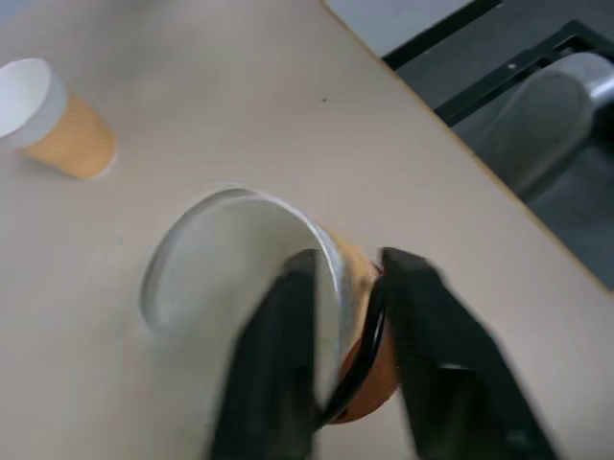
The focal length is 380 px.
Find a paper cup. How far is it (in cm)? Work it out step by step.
Pixel: (48, 124)
Endpoints: (21, 151), (77, 95)
Span in the image = √((77 - 21)² + (151 - 95)²) = 79 px
Actual span ≈ 6.0 cm
Depth = focal length · actual span / span in the image = 380 · 6.0 / 79 = 28.9 cm
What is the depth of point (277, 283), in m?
0.08
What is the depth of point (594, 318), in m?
0.21
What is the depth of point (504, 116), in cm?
42.6
